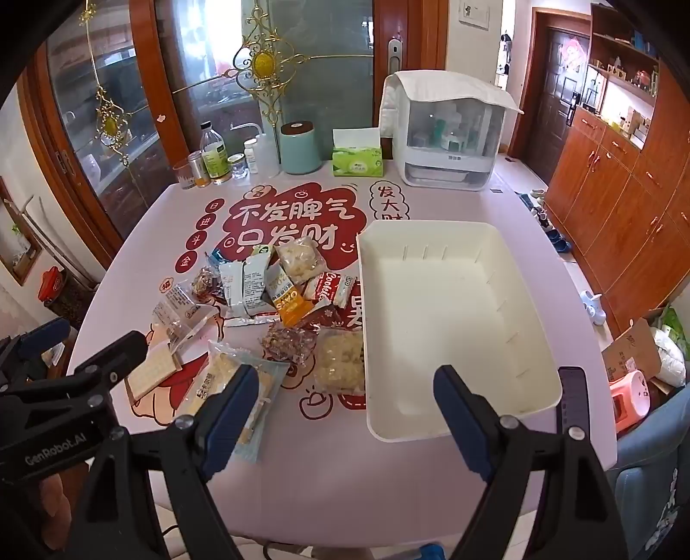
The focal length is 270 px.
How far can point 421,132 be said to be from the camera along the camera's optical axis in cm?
48.7

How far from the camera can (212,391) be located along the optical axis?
30.4 cm

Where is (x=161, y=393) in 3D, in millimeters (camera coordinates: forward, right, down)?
(325, -294, 155)

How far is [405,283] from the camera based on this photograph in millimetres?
431

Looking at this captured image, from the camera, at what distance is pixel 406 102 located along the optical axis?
0.44 m

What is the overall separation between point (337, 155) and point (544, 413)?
2.295 feet

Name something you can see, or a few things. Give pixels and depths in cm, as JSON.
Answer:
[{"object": "empty white rectangular plastic bin", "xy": [449, 319], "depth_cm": 38.9}, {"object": "orange oat-bar wrapper", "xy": [289, 304], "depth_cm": 38.5}]

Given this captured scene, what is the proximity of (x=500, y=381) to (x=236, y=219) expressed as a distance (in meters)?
0.61

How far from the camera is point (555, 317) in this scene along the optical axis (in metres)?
0.38

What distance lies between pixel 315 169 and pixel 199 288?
1.498 ft

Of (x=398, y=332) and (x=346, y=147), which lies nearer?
(x=398, y=332)

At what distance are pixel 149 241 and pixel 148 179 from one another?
132.2 cm

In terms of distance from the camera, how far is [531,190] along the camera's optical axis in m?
1.95

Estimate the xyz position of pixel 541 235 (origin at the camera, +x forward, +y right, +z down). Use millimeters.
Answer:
(508, 482, -150)

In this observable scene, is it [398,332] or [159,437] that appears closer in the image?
[159,437]

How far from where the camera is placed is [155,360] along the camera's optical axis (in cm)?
34.7

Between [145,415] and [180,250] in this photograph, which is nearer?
[145,415]

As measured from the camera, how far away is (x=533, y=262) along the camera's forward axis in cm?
45.8
